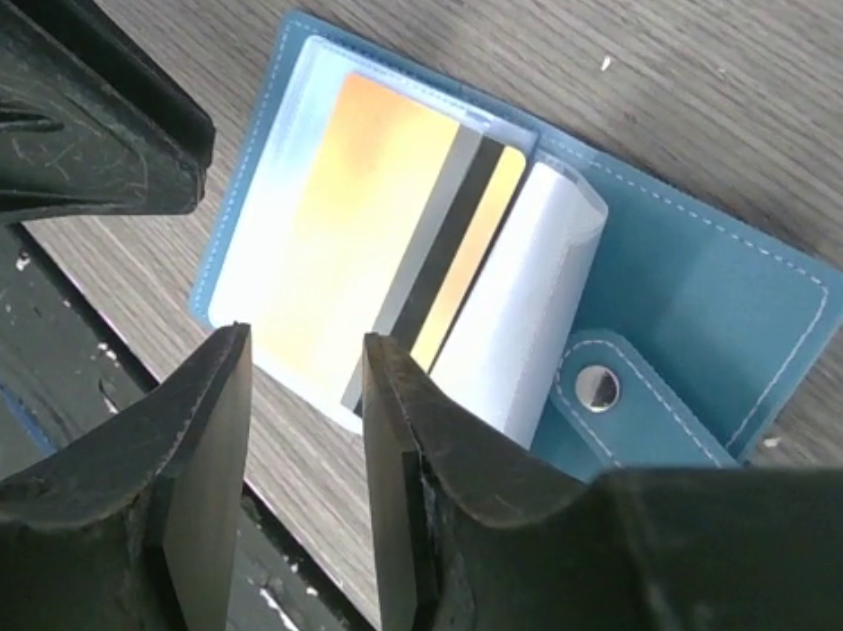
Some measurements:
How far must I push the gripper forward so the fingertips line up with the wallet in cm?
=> 1.1
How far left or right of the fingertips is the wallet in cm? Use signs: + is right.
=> 8.4
